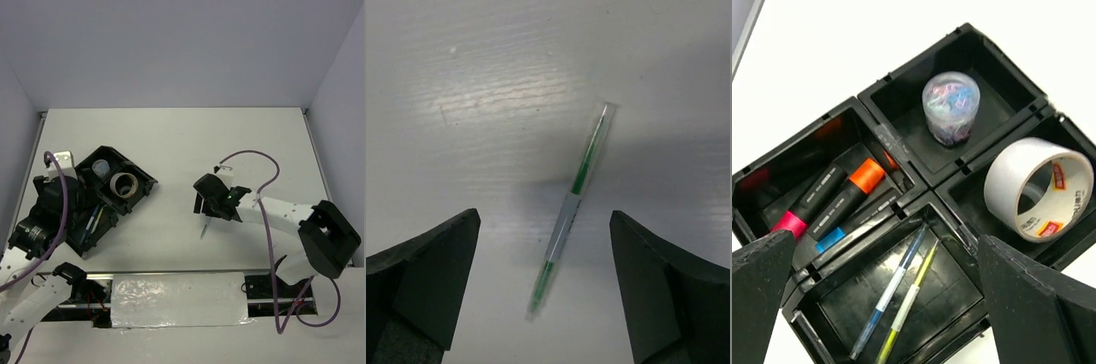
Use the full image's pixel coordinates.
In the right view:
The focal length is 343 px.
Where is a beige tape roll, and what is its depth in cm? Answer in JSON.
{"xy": [1037, 185], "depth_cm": 36.2}
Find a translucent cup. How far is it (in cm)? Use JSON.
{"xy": [950, 107], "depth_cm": 35.6}
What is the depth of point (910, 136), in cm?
39.8
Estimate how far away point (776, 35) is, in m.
0.45
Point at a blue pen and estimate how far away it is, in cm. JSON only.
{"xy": [890, 290], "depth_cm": 35.0}
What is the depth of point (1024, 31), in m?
0.43
